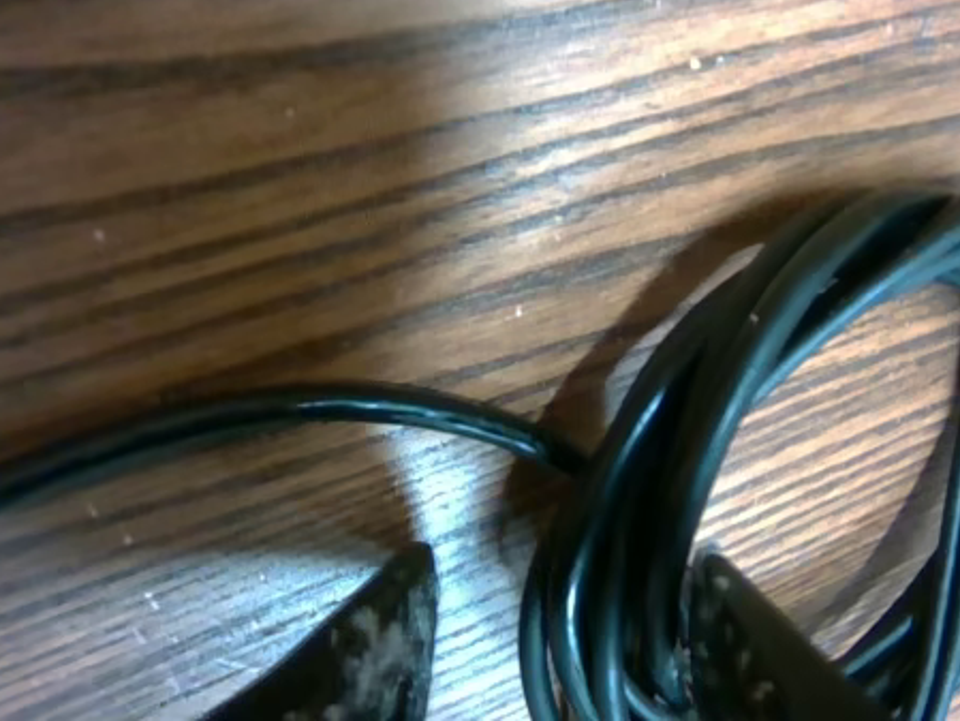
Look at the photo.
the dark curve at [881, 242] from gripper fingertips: 0.064 m
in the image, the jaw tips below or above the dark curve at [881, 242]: below
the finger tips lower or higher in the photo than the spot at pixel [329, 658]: higher
